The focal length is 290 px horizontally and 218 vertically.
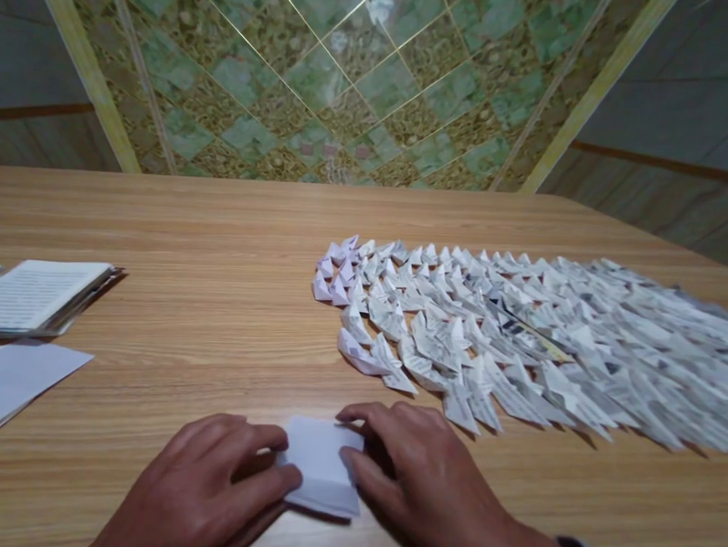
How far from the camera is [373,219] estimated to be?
72.2cm

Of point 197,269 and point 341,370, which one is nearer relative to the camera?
point 341,370

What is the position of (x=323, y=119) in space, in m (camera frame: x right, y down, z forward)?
(-0.265, -1.290, 1.841)

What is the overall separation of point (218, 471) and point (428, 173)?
2.504 m

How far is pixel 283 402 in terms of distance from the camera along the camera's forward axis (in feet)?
0.863

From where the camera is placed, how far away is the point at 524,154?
7.445 ft

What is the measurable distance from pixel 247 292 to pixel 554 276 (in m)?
0.509

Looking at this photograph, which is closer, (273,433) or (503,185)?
(273,433)

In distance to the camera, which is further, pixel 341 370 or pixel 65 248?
pixel 65 248

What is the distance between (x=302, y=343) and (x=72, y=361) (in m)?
0.239

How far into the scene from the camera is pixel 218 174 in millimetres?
1966

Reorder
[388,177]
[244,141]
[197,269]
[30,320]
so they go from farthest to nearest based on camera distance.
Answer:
[388,177], [244,141], [197,269], [30,320]

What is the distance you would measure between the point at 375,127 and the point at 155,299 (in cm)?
211.6

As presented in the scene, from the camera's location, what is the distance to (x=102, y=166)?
5.841 ft

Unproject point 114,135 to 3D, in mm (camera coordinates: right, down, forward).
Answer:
(-1652, -1217, 1731)

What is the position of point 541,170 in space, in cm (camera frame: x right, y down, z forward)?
(130.6, -102.1, 238.9)

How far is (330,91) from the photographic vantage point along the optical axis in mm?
1743

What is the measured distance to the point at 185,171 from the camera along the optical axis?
1.968 meters

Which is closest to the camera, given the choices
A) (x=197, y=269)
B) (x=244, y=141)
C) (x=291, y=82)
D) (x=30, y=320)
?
(x=30, y=320)

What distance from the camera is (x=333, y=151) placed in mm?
2014

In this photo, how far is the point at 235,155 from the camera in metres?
1.957

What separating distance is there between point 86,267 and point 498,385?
0.536 m

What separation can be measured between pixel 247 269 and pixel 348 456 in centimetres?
34.6
